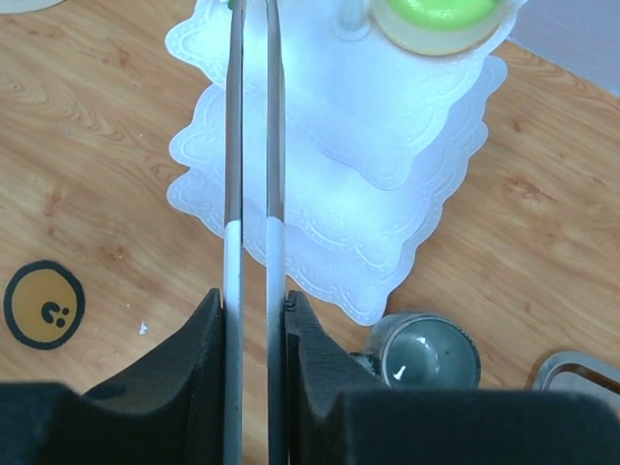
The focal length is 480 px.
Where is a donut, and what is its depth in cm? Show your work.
Position in the image: (436, 12)
Edges: (374, 16), (503, 16)
Size in the image = 503 - 374 = 129 px
Real size: about 6.4 cm
Depth = focal length * real size / size in the image = 480 * 6.4 / 129 = 23.8 cm
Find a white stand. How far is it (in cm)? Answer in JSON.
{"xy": [387, 132], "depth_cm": 24.3}
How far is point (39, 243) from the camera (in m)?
0.502
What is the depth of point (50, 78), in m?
0.542
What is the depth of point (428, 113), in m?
0.245
